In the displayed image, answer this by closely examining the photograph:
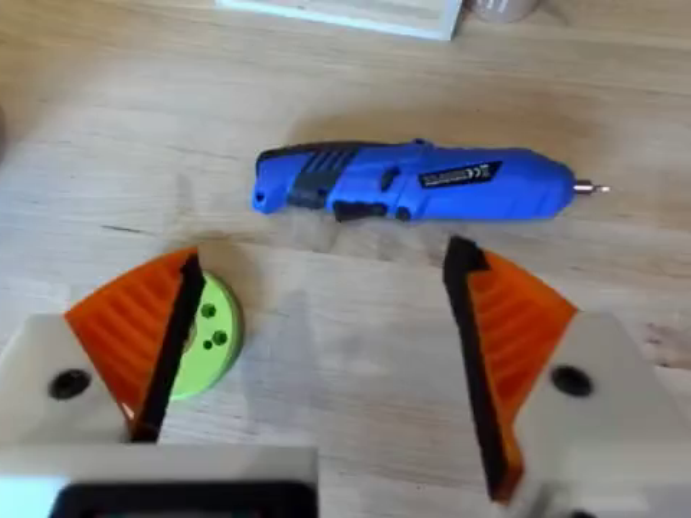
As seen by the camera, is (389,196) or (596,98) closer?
(389,196)

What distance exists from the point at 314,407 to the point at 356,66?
0.809 feet

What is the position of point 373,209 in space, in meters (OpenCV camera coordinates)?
(0.018, -0.032, 0.341)

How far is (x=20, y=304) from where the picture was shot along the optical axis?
1.171ft

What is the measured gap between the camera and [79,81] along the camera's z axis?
39.4 cm

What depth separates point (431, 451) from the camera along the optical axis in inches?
13.22

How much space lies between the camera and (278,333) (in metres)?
0.351

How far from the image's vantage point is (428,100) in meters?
0.385

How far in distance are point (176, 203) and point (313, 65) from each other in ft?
0.476

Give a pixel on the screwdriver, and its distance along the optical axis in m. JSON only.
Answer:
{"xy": [416, 183], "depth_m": 0.329}

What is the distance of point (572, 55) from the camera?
390 millimetres

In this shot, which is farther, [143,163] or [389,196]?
[143,163]

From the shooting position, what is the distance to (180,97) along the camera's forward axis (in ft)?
1.276

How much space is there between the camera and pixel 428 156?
1.094 feet

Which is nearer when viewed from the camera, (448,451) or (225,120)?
(448,451)

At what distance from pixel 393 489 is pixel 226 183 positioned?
0.233 metres

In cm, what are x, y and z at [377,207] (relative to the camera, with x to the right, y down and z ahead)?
(2.0, -3.3, 34.0)

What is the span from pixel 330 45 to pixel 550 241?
21.3 centimetres
